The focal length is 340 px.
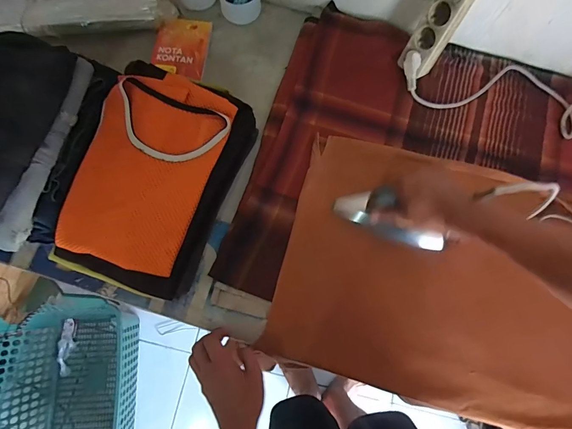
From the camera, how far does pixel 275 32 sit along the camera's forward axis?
69.3 centimetres

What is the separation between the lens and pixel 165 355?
4.283 ft

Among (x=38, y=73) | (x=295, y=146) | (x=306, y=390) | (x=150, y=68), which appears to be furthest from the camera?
(x=306, y=390)

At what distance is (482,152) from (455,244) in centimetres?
19.7

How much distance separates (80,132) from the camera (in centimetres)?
54.3

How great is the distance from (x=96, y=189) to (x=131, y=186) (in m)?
0.047

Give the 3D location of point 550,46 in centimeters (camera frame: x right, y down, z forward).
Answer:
(50.3, -32.0, 64.0)

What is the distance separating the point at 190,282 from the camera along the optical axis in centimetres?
56.0

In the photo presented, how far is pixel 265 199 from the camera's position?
59.7cm

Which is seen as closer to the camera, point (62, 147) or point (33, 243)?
point (62, 147)

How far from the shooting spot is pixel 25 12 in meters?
0.651

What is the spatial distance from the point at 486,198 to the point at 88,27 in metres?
0.787

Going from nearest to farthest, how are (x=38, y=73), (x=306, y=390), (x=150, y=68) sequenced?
(x=38, y=73)
(x=150, y=68)
(x=306, y=390)

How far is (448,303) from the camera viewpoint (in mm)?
570

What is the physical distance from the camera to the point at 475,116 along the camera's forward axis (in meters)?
0.653

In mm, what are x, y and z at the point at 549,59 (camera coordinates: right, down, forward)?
(519, -305, 661)

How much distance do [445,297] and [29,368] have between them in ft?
4.443

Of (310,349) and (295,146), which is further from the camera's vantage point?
(295,146)

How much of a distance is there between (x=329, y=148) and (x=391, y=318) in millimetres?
325

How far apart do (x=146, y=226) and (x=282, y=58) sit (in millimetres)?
432

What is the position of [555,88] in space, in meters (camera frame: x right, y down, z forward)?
(0.531, -0.249, 0.663)

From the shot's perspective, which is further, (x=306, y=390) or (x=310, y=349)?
(x=306, y=390)

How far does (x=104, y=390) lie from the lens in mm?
1239
